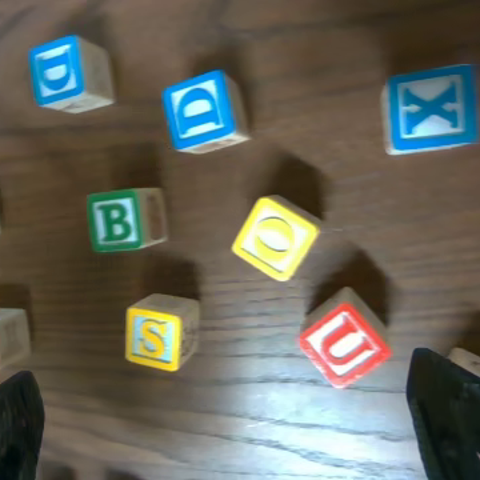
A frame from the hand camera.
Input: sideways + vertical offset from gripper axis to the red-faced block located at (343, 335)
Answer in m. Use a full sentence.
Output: To center the red-faced block located at (343, 335) on the tool axis, the gripper moves 0.058 m to the right and 0.047 m down.
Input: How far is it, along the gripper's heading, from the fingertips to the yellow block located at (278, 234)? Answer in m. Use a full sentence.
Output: Ignoring sideways offset, the yellow block located at (278, 234) is ahead of the fingertips along the tool axis by 0.105 m.
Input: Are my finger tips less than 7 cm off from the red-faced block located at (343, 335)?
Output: nope
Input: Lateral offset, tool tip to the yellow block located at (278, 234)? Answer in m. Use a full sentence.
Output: With respect to the gripper tips, the lateral displacement of the yellow block located at (278, 234) is 0.030 m to the right.
